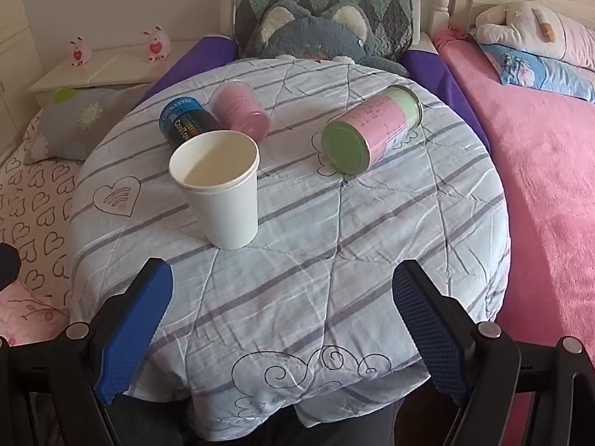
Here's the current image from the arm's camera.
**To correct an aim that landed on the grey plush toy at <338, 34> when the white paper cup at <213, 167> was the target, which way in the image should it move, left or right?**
Left.

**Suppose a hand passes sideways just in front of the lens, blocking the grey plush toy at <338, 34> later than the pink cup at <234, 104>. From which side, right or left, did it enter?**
Left.

